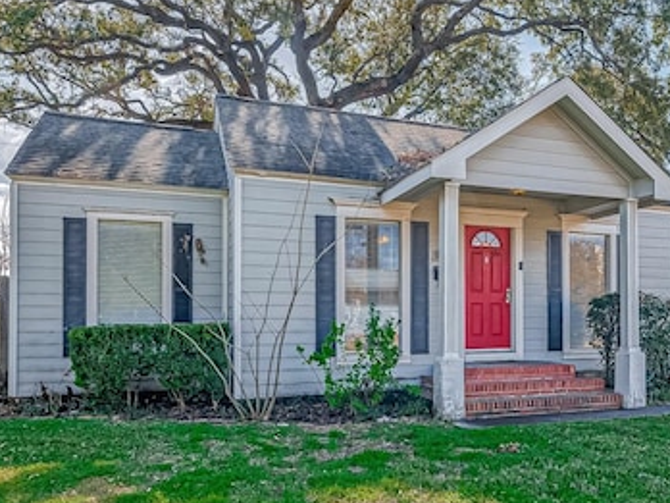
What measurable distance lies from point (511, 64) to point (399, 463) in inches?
607

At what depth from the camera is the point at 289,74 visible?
1880 cm

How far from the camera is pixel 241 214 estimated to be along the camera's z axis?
885cm

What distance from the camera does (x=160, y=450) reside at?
598 cm

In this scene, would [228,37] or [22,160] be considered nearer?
[22,160]

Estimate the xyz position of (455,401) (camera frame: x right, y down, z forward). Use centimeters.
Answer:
(150, 186, 775)

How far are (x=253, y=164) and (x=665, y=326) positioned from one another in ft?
21.4

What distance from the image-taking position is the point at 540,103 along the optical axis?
26.3 feet

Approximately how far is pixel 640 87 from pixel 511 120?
348 inches

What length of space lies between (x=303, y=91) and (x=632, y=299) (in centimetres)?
1191

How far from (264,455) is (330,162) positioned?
4.90 m

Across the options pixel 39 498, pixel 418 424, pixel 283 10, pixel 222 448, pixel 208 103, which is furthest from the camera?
pixel 208 103

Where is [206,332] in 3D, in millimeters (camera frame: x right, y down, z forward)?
(-1635, 1052, 8463)

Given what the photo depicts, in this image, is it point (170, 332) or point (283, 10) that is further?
point (283, 10)

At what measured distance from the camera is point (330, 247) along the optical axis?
906 cm

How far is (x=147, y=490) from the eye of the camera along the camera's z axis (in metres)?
4.75

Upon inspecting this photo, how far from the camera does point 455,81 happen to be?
60.6 feet

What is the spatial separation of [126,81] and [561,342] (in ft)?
43.6

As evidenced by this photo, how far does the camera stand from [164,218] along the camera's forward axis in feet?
31.8

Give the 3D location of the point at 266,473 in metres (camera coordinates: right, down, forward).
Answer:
(-0.53, 1.78, 5.17)

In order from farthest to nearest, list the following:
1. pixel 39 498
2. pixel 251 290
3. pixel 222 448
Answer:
pixel 251 290 → pixel 222 448 → pixel 39 498

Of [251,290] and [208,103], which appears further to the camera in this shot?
[208,103]

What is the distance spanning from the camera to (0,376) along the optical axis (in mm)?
9896
